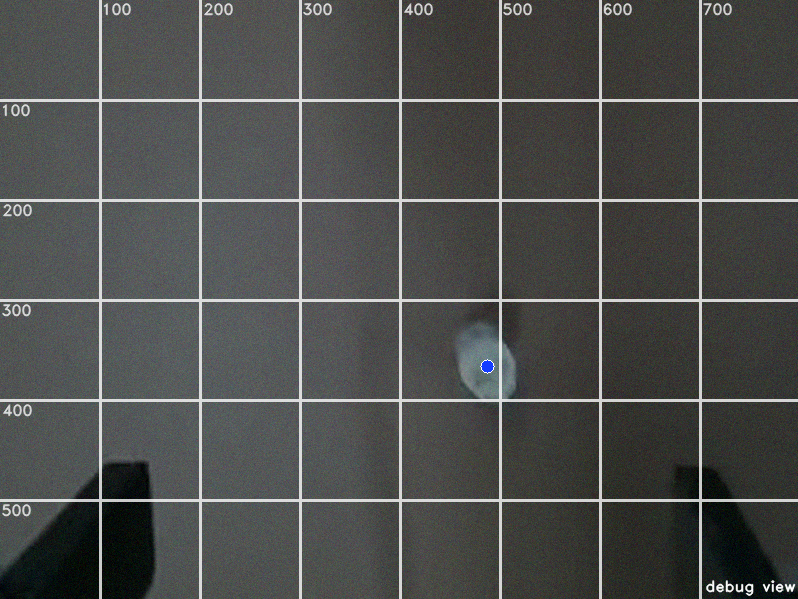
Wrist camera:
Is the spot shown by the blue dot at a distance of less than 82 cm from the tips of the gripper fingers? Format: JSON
{"answer": true}

